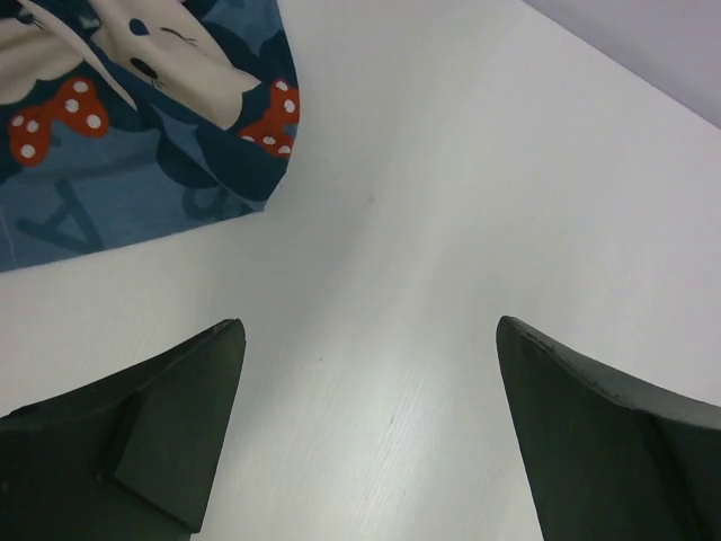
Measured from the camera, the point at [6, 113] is 330 millimeters away.
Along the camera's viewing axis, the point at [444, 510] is 399 millimeters out.
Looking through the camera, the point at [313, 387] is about 375 millimeters away.
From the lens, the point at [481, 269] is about 417 millimeters away.
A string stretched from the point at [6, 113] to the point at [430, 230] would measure 351 millimeters.
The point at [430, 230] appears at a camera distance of 406 millimeters.
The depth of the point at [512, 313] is 422 millimeters.
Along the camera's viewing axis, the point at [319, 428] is 375 millimeters out.
